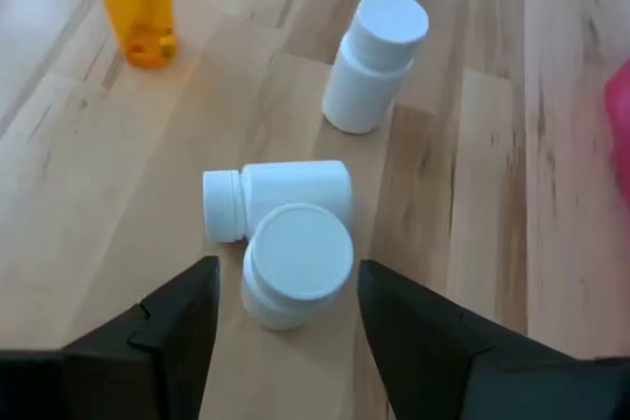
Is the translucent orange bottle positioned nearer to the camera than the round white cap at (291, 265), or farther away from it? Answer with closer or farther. farther
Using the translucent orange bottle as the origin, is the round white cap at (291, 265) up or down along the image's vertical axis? down
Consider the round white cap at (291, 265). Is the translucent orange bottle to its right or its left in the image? left
